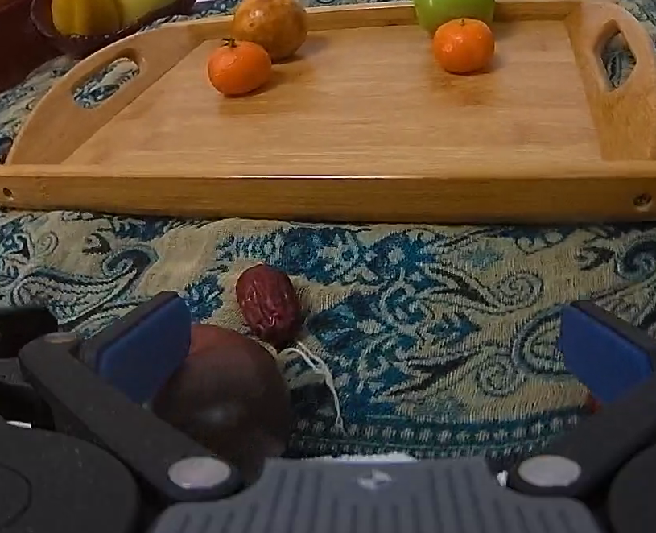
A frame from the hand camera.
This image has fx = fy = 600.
At which pixel can you see a brownish round fruit, and how far away, in inches?
Answer: (x=272, y=23), 14.9 inches
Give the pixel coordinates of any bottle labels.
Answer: not in the image
Point to a dark purple fruit.
Answer: (x=224, y=404)
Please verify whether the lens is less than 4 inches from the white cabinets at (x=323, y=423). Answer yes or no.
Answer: no white cabinets in this image
Please tell me the depth of point (x=637, y=196) as seen from the camera. Give it in inches. Leave out the unit.
Answer: 8.4
Give a pixel on a wooden tray, and its distance along the optical axis in inches.
Answer: (x=344, y=191), 9.5 inches
